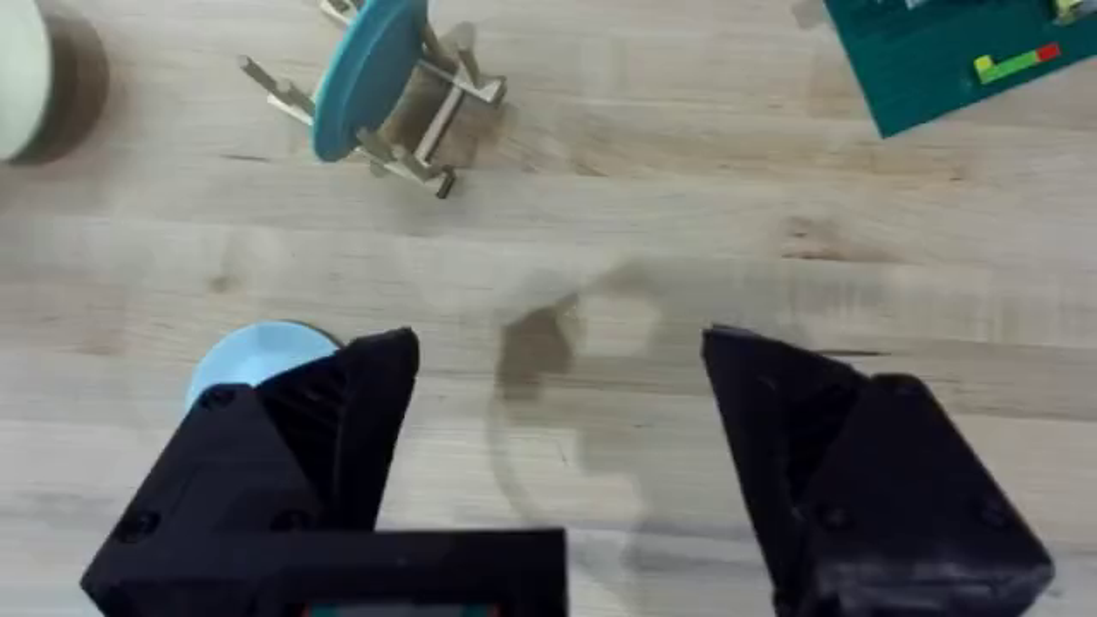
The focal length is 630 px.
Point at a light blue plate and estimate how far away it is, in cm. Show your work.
Position in the image: (257, 357)
Opposite edges: (190, 380), (317, 329)
Span in pixels = √((317 − 190)² + (380 − 329)²) = 137 px
Physical span ≈ 8.9 cm
Distance from the camera = focal length × physical span / span in pixels = 630 × 8.9 / 137 = 40.9 cm
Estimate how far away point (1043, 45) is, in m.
0.390
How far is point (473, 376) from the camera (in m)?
0.402
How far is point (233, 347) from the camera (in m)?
0.402
